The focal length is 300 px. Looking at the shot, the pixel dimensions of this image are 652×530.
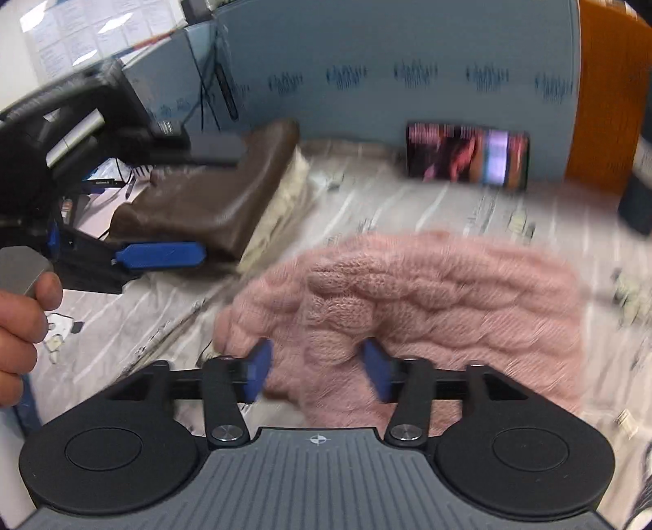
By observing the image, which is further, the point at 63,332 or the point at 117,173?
the point at 117,173

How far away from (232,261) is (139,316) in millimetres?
135

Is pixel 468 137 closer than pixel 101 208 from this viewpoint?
Yes

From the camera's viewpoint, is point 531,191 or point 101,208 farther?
point 101,208

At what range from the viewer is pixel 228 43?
1.087 ft

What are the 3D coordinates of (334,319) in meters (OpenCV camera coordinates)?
(0.008, 0.020, 0.127)

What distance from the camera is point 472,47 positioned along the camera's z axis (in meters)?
0.237

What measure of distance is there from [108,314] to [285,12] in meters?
0.431

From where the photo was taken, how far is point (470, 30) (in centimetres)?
22.3

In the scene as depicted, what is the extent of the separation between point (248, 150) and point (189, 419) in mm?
290

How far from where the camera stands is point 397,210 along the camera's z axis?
31.4 centimetres

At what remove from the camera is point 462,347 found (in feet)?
0.399

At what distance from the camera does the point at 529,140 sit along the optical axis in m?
0.284

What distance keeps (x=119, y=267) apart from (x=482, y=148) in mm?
388

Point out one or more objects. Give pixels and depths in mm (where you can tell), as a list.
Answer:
- blue partition [408,49]: 270 mm
- tabletop [135,322]: 285 mm
- phone [469,161]: 325 mm
- brown leather garment [216,196]: 291 mm
- pink sweater [408,302]

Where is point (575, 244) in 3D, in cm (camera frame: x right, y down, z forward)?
(27.9, -2.9, 23.8)

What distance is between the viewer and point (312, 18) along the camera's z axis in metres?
0.275

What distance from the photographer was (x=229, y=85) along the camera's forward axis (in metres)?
0.434
